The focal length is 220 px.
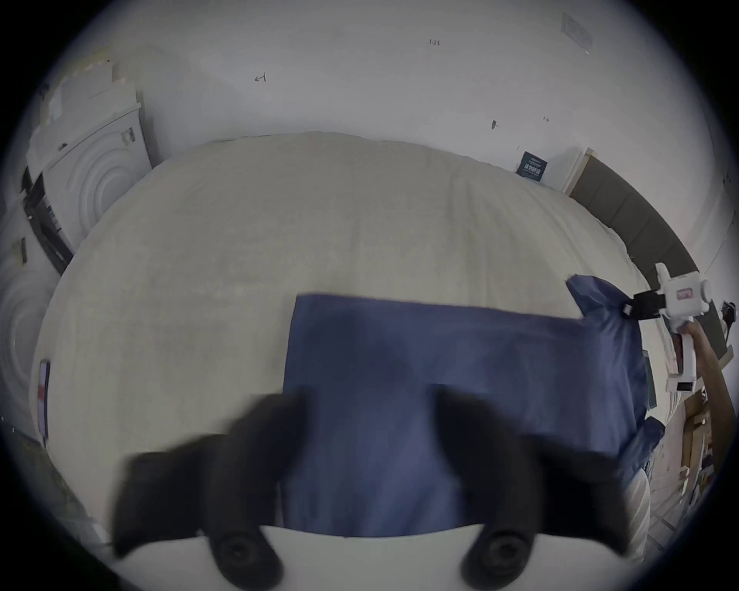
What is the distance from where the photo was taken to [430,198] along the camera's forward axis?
0.391m

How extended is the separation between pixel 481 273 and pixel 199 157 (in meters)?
0.861

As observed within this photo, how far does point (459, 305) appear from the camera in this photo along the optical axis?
245 millimetres

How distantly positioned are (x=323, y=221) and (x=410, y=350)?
22.6 cm

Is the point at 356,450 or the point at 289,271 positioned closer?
the point at 356,450

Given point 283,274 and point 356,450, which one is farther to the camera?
point 283,274

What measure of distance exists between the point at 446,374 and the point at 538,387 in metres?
0.115

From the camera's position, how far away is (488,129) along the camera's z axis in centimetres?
68.2

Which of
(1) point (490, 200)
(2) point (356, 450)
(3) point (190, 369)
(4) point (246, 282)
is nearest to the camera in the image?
(2) point (356, 450)

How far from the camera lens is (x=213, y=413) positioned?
0.147 metres

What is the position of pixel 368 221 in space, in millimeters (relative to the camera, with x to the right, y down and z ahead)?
(-2, -114, 319)

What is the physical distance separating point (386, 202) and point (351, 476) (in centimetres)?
37.9

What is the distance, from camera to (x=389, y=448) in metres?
0.136

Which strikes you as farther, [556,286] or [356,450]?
[556,286]

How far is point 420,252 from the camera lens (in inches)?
11.43

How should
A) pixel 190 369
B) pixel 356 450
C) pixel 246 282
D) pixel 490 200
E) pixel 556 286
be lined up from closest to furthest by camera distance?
1. pixel 356 450
2. pixel 190 369
3. pixel 246 282
4. pixel 556 286
5. pixel 490 200

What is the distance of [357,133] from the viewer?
2.364 feet

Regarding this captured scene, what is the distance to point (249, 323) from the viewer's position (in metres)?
0.203

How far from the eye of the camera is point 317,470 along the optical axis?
0.122 m

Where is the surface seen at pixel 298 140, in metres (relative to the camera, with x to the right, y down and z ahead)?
(-0.230, -0.506, 0.571)

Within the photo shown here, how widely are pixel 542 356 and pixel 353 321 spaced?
0.217 metres

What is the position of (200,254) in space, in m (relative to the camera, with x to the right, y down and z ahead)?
(-0.240, -0.060, 0.247)

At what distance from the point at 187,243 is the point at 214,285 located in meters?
0.123
